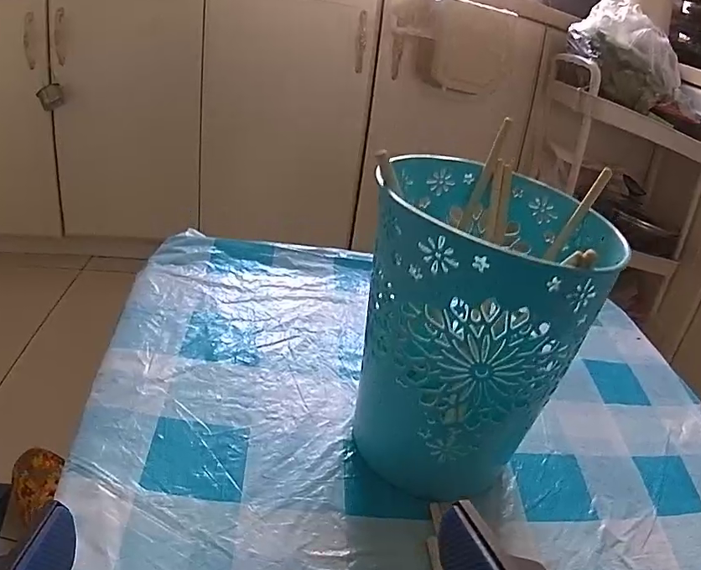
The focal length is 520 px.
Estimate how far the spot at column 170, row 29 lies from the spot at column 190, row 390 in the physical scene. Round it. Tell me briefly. Just about 96 centimeters.
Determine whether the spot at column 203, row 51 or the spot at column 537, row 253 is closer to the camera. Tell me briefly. I'd say the spot at column 537, row 253.
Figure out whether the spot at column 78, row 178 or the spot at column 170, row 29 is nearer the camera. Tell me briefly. Pretty sure it's the spot at column 170, row 29.
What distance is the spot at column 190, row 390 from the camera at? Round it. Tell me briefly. Roughly 31 centimeters.
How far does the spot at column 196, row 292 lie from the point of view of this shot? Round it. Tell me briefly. The camera is 40 centimeters from the spot at column 196, row 292.
